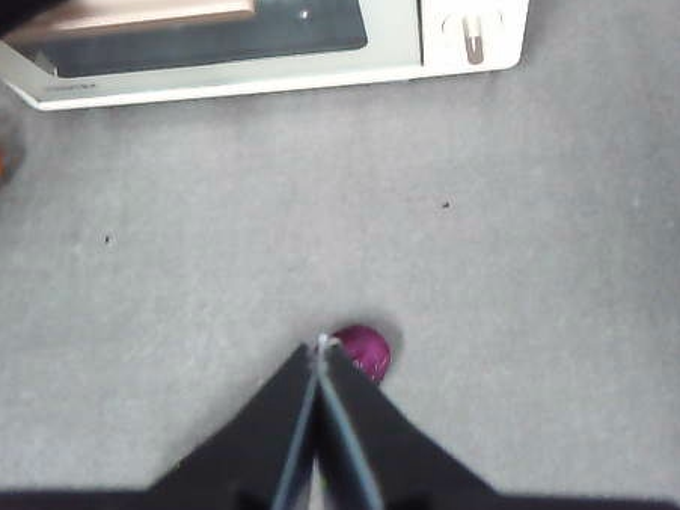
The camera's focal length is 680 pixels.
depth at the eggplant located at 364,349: 16 inches
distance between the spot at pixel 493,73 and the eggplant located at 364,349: 9 inches
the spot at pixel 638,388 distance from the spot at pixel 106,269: 14 inches
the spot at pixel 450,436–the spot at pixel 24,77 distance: 15 inches
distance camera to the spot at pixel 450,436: 16 inches
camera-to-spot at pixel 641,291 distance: 17 inches
